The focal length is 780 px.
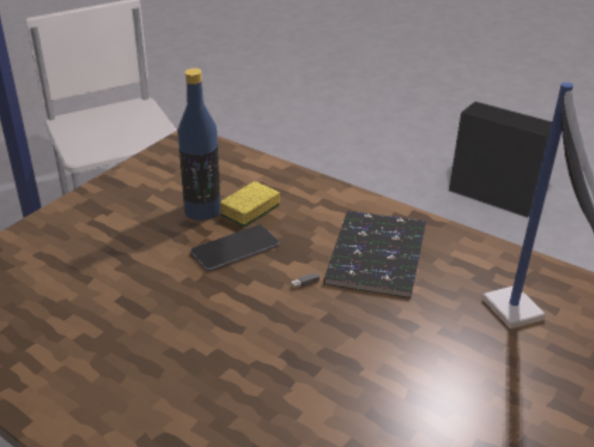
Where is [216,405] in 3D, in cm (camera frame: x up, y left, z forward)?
(-27.4, 12.2, 116.2)

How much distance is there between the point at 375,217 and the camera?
1558 mm

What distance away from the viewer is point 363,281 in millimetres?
1394

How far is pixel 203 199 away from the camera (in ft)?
5.053

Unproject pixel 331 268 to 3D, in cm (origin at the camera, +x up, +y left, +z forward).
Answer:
(-8.1, -6.0, 142.2)

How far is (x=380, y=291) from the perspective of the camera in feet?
4.556

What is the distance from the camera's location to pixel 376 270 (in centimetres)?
142.1

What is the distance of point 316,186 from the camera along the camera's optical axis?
5.500ft

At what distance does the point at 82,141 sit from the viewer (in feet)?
9.146

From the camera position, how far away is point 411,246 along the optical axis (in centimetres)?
148.2

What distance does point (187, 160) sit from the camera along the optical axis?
1.493 metres
